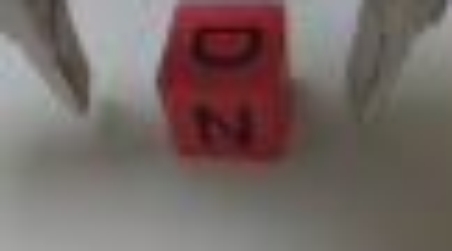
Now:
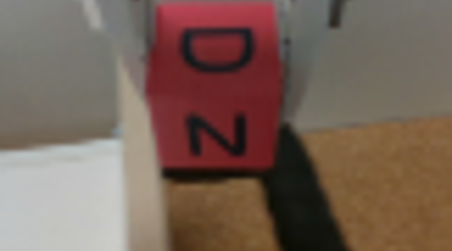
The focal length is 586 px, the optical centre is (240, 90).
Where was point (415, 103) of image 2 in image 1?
out of view
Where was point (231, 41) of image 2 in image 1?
moved
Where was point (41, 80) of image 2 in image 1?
out of view
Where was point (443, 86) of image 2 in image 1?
out of view
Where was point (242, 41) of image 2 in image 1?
moved
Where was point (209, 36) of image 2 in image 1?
moved
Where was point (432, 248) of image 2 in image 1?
out of view
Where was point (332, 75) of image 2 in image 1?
out of view
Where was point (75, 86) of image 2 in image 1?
out of view
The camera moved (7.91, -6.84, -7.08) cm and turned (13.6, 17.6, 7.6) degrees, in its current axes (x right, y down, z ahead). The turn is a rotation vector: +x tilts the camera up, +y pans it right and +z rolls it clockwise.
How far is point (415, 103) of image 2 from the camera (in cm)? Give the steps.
In image 1: out of view, so can't triangulate
Depth ~ 57.0 cm
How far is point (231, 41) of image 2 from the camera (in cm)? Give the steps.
In image 1: it moved, so can't triangulate
Depth ~ 18.1 cm
